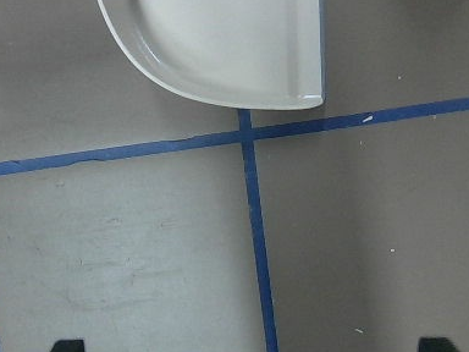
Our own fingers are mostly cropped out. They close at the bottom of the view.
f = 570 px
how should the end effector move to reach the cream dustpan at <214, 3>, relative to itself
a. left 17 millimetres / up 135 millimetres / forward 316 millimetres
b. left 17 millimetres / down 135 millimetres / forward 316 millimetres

a

